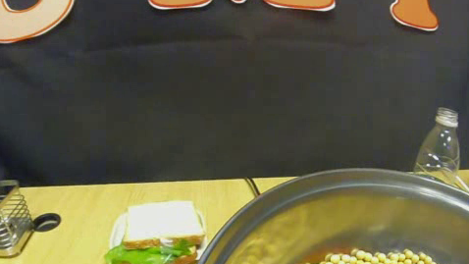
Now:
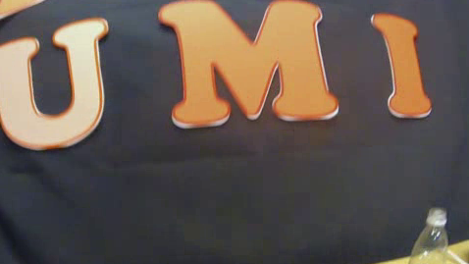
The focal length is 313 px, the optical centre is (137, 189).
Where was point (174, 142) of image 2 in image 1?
[152, 27]
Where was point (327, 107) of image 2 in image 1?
[322, 1]
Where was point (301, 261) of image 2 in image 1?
[296, 162]
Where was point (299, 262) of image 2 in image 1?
[295, 161]
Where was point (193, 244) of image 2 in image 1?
[177, 138]
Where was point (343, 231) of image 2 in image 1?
[343, 132]
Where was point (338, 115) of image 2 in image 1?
[335, 10]
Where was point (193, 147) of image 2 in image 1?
[174, 31]
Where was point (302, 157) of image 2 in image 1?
[295, 46]
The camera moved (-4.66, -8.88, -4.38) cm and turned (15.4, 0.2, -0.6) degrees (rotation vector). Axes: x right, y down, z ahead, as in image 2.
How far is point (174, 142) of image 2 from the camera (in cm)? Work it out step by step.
Same point in image 1: (152, 27)
Lens distortion: too large to triangulate
Depth ≈ 64.4 cm
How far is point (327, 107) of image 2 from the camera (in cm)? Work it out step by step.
Same point in image 1: (322, 1)
Lens distortion: too large to triangulate
Depth ≈ 55.5 cm
